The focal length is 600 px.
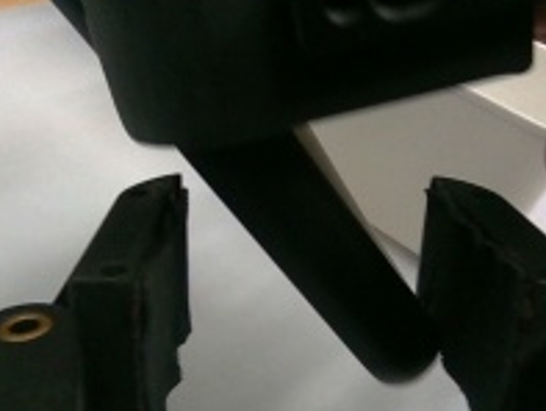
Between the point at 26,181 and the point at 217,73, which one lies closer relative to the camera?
the point at 217,73

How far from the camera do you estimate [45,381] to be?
0.073 metres

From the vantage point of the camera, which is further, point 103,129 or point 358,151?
point 103,129

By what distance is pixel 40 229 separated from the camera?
262mm

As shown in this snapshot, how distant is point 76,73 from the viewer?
0.370 m

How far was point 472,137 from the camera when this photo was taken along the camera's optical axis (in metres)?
0.262

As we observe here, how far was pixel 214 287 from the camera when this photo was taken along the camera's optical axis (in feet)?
0.859

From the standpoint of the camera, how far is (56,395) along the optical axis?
0.071 m

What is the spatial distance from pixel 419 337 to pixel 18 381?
1.97 inches

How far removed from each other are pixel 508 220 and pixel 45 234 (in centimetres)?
21.1

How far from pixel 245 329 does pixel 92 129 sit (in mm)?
151

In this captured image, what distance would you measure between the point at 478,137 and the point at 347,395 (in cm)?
12.1

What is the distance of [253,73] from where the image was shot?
4.3 cm

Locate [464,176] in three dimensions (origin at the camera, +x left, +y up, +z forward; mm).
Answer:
(-85, 13, 272)

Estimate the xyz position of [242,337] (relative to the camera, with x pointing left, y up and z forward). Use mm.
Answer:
(13, -54, 246)

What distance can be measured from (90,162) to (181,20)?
0.280m

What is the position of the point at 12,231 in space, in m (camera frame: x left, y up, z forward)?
(0.114, -0.012, 0.257)

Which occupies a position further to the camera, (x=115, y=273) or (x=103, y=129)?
(x=103, y=129)

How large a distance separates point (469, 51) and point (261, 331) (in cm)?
21.5

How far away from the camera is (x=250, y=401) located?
22.3cm

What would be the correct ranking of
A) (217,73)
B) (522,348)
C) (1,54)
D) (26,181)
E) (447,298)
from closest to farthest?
(217,73)
(522,348)
(447,298)
(26,181)
(1,54)

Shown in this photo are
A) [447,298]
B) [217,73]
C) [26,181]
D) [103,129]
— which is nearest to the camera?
[217,73]

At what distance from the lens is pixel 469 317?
3.96 inches
